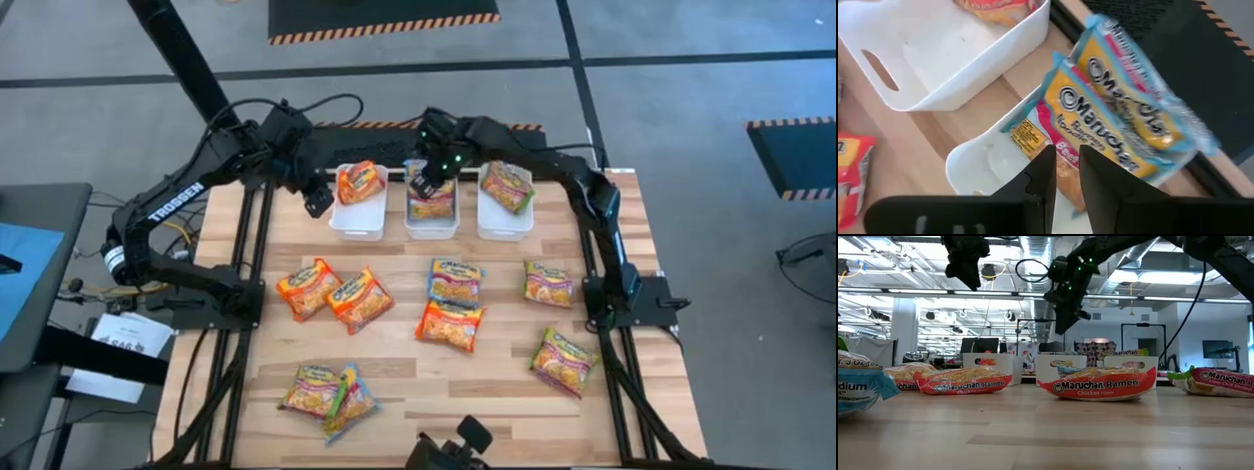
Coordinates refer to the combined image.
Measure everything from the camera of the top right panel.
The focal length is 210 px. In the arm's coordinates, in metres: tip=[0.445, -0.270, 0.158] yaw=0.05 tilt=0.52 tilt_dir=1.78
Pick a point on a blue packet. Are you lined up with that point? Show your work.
Blue packet: at (1112, 139)
Where the gripper would land: (1068, 152)
Gap right in the image ≈ 0.037 m
Gap up in the image ≈ 0.010 m
Image right, in the arm's axes = (cos(yaw), sin(yaw)) = (cos(0.05), sin(0.05)) = (0.999, 0.050)
Image up, in the arm's axes = (-sin(yaw), cos(yaw)) = (-0.050, 0.999)
Move = gap right * image right + gap up * image up = 0.037 * (0.999, 0.050) + 0.010 * (-0.050, 0.999) = (0.036, 0.012) m
Target = tip + move = (0.445, -0.270) + (0.036, 0.012) = (0.481, -0.258) m
Length of the move = sqrt(0.036^2 + 0.012^2) = 0.038 m
Lined up (within 0.02 m)? 0.038 >= 0.02, so no
